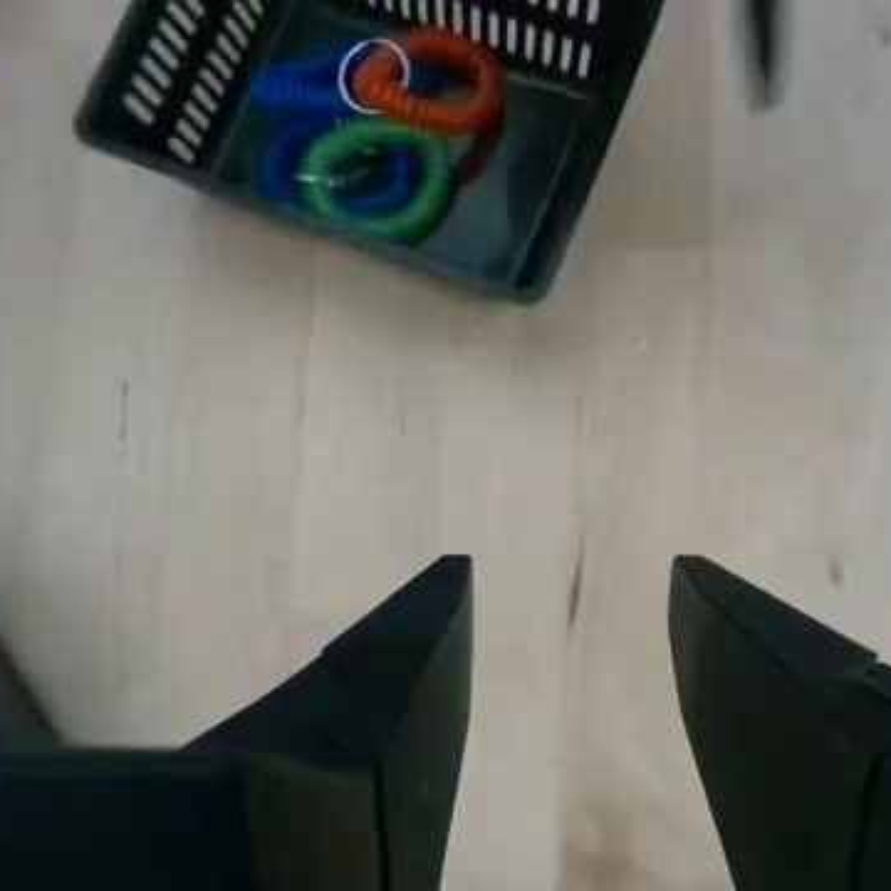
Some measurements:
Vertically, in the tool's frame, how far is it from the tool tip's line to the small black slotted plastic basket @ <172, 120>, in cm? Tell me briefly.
Just 7.0 cm up.
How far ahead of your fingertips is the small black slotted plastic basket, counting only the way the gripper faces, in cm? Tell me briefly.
Around 19.7 cm forward.
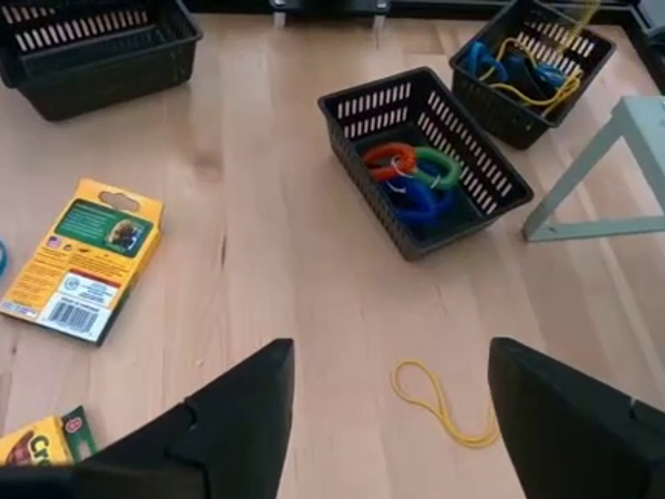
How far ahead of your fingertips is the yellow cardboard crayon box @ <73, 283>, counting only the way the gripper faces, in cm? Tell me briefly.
Around 22.4 cm forward.
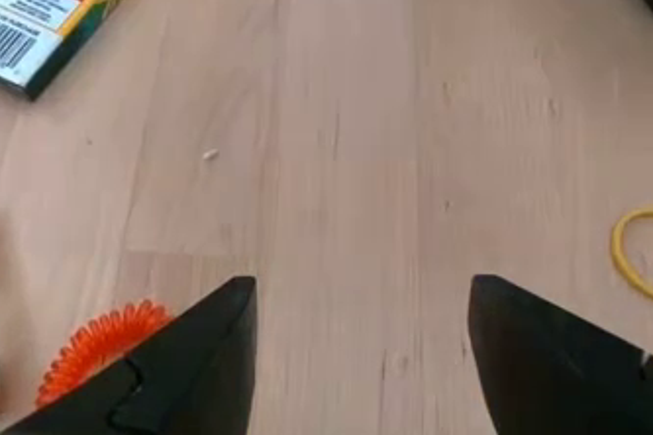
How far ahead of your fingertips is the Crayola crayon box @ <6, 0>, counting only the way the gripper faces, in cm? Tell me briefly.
Around 14.7 cm forward.
